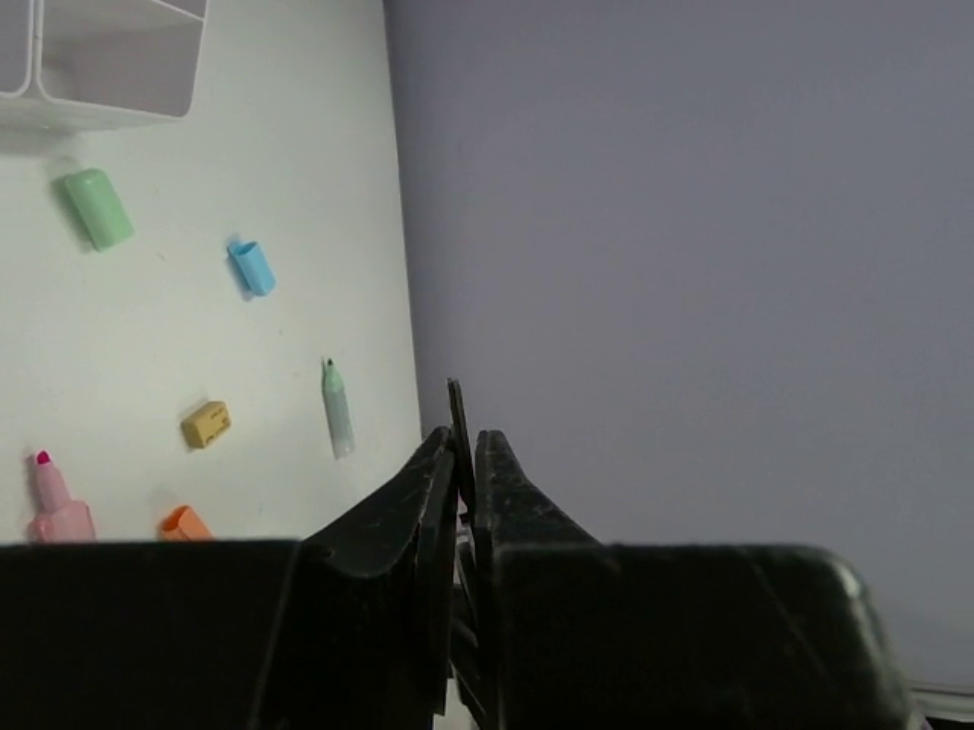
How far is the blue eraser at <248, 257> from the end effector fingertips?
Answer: Around 0.373 m to the blue eraser at <248, 257>.
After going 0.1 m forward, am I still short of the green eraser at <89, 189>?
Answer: Yes
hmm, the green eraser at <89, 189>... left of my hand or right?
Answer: Confirmed: left.
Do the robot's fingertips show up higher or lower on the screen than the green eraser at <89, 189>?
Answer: In the image, the robot's fingertips appear lower than the green eraser at <89, 189>.
